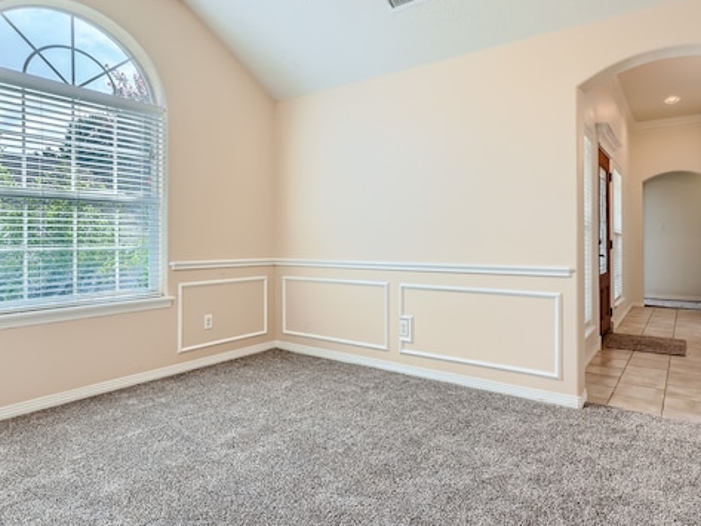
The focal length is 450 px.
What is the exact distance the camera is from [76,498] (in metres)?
2.12

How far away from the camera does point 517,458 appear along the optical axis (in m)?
2.34

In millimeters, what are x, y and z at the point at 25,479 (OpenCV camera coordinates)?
(-1533, 1024, 2313)

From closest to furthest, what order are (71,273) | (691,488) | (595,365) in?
(691,488), (71,273), (595,365)

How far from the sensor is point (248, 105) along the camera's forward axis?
452cm

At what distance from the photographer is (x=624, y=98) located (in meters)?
5.87

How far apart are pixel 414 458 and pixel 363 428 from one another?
0.47 meters

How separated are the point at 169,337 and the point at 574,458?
320 centimetres

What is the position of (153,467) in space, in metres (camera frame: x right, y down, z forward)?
(-0.98, 1.02, 2.39)

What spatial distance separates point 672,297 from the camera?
8.40 meters

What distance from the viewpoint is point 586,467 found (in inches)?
87.5

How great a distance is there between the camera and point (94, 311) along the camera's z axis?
3509 millimetres

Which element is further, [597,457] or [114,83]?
[114,83]

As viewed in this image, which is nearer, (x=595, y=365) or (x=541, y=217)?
(x=541, y=217)

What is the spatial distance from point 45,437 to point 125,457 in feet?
2.10

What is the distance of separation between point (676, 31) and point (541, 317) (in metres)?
1.98

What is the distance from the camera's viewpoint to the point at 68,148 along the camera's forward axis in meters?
3.38

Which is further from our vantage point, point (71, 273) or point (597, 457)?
point (71, 273)

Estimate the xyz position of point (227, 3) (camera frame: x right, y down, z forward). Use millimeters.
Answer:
(-1020, -2175, 3801)

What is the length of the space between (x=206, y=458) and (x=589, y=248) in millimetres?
3671

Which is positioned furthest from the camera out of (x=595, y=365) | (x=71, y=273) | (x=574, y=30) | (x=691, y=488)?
(x=595, y=365)

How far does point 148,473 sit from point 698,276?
9.60m

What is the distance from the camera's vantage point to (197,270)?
13.7 ft
